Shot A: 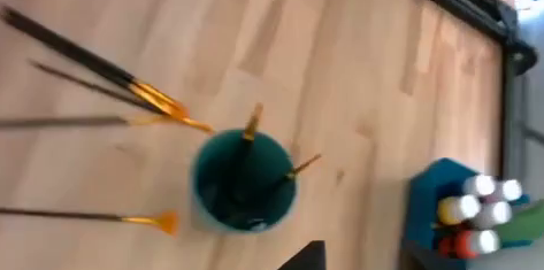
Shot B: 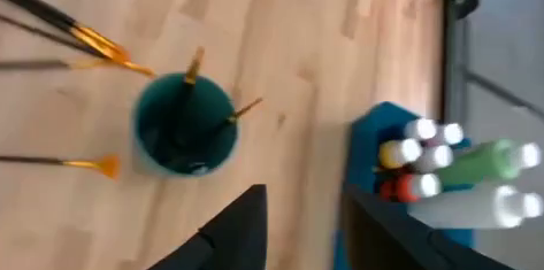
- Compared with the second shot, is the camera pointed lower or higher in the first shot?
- higher
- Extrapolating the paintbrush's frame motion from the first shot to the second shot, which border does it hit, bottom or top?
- top
